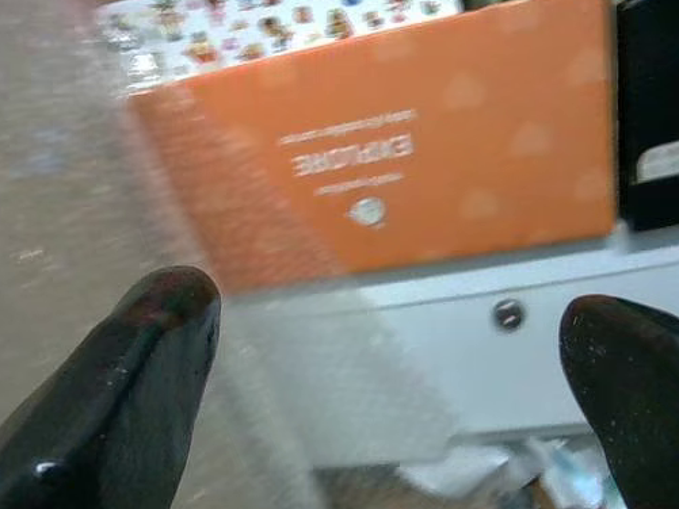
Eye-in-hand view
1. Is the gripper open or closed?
Open, with its fingers apart
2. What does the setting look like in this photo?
Boxes sit on a pale grey or white metal-looking surface with a round lock-like fitting, and a blurry brownish-grey area is to the left.
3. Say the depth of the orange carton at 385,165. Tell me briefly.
Somewhere near 32.2 cm.
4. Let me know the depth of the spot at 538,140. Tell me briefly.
Around 30.0 cm.
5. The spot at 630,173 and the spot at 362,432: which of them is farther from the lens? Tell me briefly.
The spot at 362,432, I'd say.
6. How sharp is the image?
Blurry and a bit hazy
